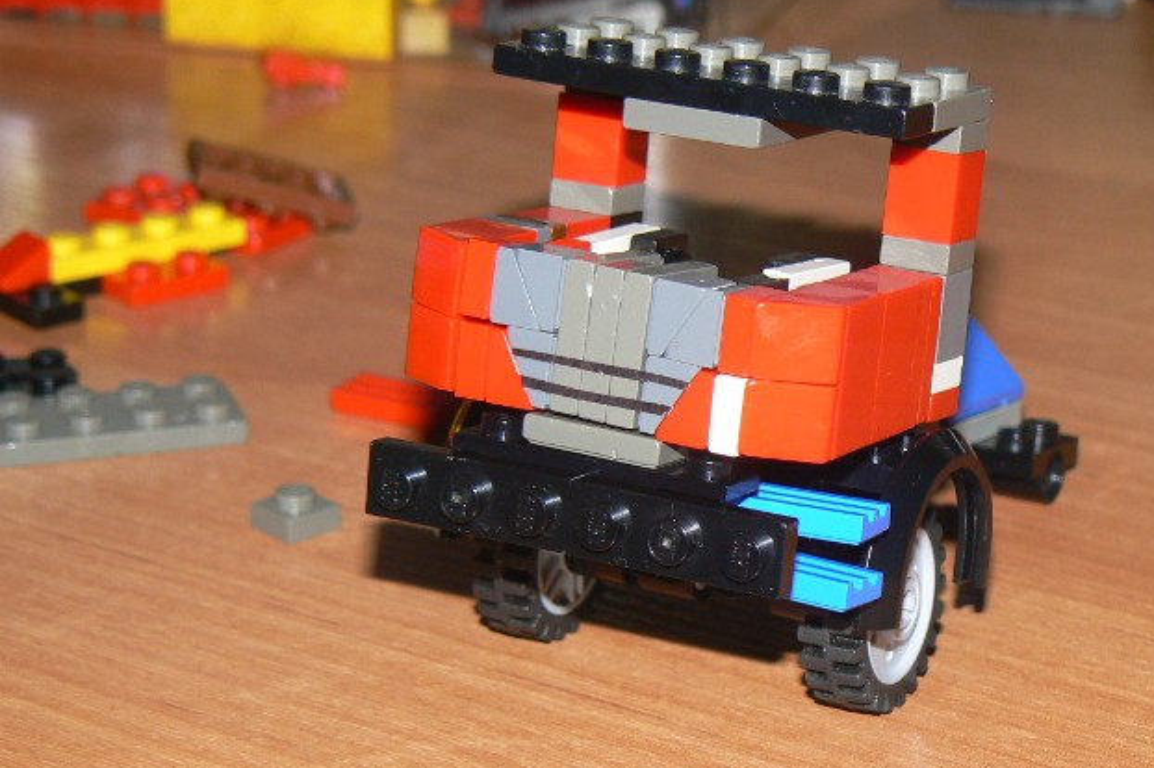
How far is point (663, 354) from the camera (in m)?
0.410
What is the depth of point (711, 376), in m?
0.410
